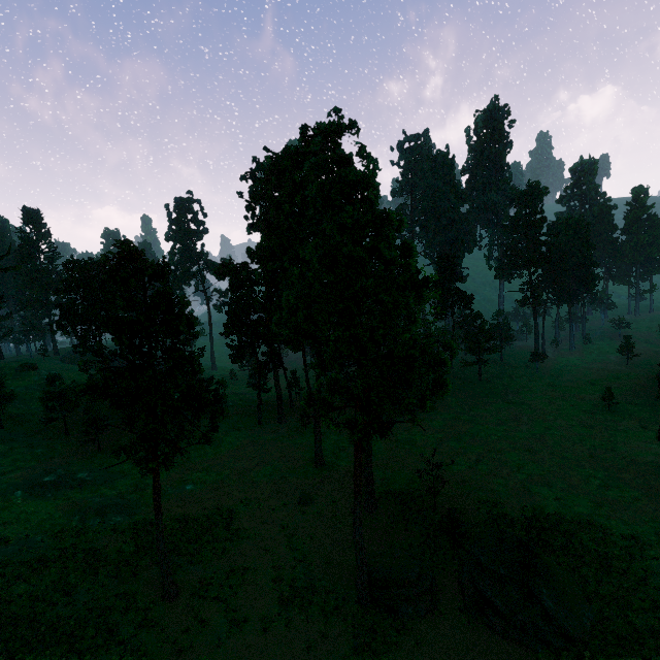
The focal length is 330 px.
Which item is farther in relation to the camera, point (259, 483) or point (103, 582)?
point (259, 483)

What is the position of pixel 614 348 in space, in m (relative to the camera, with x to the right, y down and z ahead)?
(65.54, 4.16, 76.12)

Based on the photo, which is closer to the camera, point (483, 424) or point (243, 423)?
point (483, 424)

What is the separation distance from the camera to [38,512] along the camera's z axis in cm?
2961

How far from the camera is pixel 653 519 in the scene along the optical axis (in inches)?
1113

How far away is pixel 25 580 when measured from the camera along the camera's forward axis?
2302 cm

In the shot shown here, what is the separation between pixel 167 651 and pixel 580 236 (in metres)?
91.5

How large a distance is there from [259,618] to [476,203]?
281 ft

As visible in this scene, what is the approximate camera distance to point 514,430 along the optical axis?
46.9 m

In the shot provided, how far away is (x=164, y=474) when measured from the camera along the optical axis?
38.2 metres

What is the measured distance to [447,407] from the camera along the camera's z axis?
57000 millimetres

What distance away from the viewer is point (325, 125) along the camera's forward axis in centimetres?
2614

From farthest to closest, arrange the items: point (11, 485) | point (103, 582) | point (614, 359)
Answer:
point (614, 359), point (11, 485), point (103, 582)

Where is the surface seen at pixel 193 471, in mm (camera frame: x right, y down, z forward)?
(-16200, 16812, 39125)

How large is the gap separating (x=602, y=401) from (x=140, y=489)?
217 ft

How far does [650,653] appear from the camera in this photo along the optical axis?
19.0 m

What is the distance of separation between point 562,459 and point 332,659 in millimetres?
33189

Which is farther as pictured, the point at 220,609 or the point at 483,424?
the point at 483,424

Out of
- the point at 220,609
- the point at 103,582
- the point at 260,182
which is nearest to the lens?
the point at 220,609

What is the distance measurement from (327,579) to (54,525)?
24.0m

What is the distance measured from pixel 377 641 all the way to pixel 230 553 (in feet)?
43.9

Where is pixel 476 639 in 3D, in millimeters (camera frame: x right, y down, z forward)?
(9108, 19207, 20453)

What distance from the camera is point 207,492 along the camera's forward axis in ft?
118
